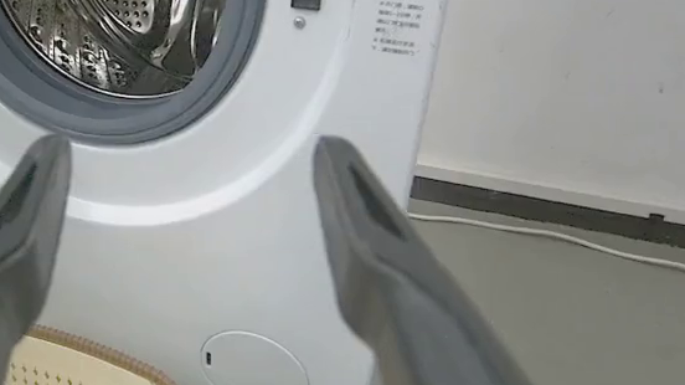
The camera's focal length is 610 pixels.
Q1. Under 50 cm from the camera, pixel column 583, row 139? True or false?
A1. False.

Q2. Depth reading at pixel column 292, row 63?
A2. ~48.6 cm.

Q3. Is pixel column 192, row 116 or pixel column 573, row 103 the nearer one?
A3. Pixel column 192, row 116.

